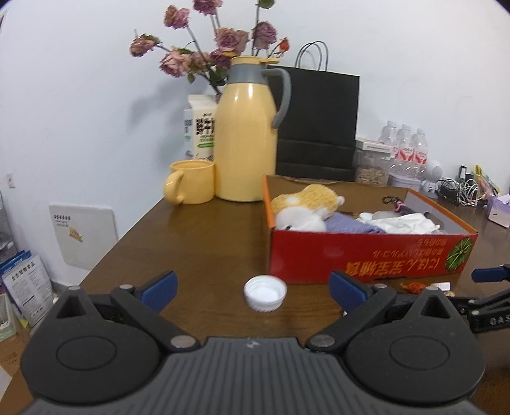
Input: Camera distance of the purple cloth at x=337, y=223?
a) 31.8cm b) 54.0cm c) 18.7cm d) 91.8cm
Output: a)
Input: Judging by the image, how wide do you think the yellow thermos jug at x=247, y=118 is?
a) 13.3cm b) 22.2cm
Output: a)
